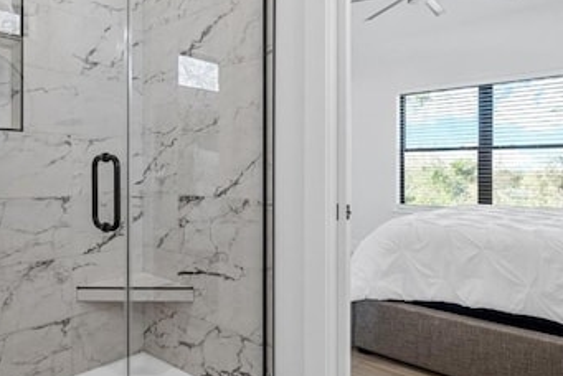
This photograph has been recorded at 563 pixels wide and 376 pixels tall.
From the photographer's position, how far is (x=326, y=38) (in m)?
1.84

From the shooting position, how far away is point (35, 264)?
6.82ft

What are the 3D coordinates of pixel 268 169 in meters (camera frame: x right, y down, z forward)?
(-0.07, -0.08, 2.06)

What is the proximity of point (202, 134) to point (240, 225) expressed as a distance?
1.45 feet

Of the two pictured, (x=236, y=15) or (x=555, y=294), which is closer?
(x=236, y=15)

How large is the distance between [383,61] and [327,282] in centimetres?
467

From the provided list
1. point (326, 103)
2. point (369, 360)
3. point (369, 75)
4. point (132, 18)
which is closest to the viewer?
point (326, 103)

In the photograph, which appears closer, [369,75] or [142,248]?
[142,248]

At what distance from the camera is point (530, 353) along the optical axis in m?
2.42

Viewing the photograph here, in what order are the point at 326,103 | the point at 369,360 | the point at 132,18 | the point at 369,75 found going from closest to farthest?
the point at 326,103 → the point at 132,18 → the point at 369,360 → the point at 369,75

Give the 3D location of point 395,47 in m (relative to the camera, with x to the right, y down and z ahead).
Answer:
(1.29, -1.68, 5.93)

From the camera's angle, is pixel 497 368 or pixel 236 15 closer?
pixel 236 15

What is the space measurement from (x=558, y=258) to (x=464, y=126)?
3330 mm

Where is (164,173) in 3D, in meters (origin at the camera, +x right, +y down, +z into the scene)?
(-0.56, -0.07, 2.20)

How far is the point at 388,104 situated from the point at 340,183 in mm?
4362

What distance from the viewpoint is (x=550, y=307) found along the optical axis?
2459 mm

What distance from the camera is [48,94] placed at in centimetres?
208

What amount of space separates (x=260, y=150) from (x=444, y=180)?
13.4 feet

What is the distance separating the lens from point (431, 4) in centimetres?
372

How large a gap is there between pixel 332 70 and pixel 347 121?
21cm

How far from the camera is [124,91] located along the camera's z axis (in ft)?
7.32

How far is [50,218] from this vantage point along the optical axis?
2.12 metres

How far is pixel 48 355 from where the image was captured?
2138 mm
